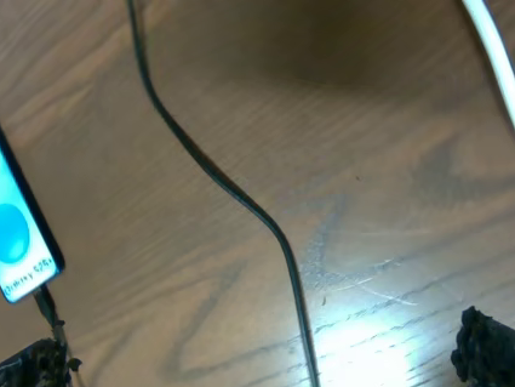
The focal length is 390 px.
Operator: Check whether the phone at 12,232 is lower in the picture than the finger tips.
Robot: no
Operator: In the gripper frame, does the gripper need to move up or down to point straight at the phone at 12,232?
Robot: down
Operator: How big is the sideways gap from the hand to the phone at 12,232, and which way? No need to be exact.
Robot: left 20 cm
